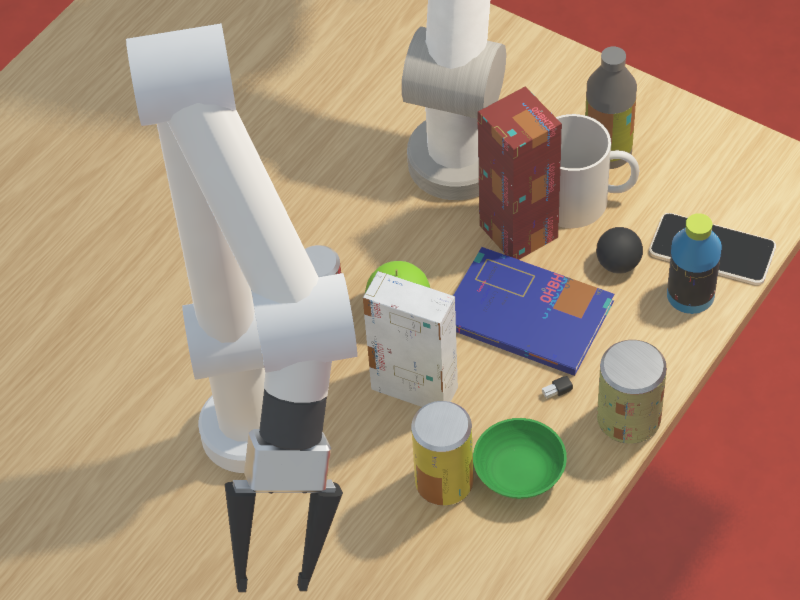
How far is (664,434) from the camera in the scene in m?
2.367

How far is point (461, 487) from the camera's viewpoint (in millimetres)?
2289

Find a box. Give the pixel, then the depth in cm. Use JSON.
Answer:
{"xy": [519, 173], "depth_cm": 238.4}

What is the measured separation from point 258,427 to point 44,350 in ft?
1.034

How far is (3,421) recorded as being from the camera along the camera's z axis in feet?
7.897

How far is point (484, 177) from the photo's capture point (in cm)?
245.9

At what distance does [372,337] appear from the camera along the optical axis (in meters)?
2.321

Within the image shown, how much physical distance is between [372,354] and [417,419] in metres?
0.140

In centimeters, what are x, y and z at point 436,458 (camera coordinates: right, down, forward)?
(4.0, 17.2, 223.0)

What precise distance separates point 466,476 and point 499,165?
376mm

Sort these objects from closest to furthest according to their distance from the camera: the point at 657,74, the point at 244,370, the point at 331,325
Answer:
the point at 331,325 < the point at 244,370 < the point at 657,74

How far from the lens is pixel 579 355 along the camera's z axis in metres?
2.411

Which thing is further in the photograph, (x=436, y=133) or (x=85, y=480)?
(x=436, y=133)

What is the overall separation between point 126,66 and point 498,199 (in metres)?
0.592

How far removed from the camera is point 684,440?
3.415 meters

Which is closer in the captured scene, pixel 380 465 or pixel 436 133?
pixel 380 465

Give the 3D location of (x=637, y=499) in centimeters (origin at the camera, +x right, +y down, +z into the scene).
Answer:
(38.8, 32.6, 335.1)

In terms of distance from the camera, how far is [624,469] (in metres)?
2.332
